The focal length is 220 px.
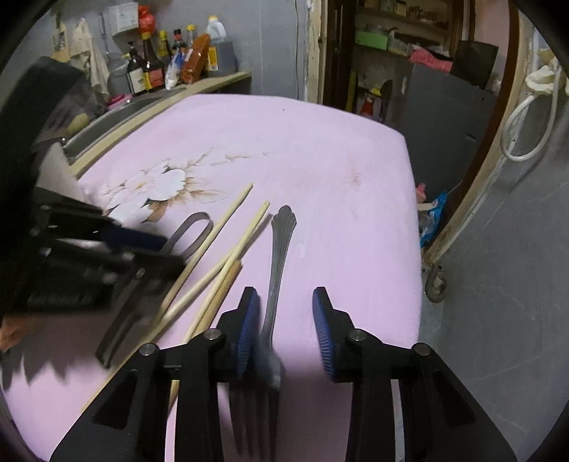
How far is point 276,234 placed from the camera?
0.520ft

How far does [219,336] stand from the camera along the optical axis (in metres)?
0.075

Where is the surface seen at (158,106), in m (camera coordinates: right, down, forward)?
(-0.309, -0.325, 0.407)

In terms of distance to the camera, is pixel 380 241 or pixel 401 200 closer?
pixel 380 241

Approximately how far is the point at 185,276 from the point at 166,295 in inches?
0.75

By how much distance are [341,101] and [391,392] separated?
160.3 centimetres

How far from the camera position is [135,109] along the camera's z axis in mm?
564

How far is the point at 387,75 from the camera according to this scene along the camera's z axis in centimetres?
123.5

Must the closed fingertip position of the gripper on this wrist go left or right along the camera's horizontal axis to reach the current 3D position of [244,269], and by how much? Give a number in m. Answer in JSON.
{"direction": "left", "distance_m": 0.026}

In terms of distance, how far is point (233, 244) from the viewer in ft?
0.505

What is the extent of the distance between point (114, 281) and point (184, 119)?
0.330m

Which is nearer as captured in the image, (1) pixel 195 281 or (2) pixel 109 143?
(1) pixel 195 281

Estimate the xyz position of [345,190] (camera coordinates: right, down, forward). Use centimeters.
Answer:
(5.7, -4.2, 18.8)

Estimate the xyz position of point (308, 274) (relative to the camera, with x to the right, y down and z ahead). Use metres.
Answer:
(0.017, 0.024, 0.138)

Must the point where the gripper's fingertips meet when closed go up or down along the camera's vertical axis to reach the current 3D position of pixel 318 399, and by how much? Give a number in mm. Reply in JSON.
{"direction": "down", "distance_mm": 48}

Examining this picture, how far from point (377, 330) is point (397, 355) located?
0.052 meters

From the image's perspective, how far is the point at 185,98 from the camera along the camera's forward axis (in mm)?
398

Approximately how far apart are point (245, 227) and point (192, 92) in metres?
0.517

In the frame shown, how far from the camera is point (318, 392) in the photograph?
0.092 meters

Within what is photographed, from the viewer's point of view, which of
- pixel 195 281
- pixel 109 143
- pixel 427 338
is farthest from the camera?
pixel 427 338

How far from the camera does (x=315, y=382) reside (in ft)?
0.314

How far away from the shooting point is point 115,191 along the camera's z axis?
202 mm

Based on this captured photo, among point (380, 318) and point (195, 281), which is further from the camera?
point (195, 281)

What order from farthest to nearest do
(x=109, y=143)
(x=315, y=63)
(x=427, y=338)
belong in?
(x=427, y=338) > (x=315, y=63) > (x=109, y=143)

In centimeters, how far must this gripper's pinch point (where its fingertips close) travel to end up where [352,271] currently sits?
4.8

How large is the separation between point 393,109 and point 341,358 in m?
1.333

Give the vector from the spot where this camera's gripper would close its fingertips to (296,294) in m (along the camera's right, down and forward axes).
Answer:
(0.007, -0.002, 0.000)
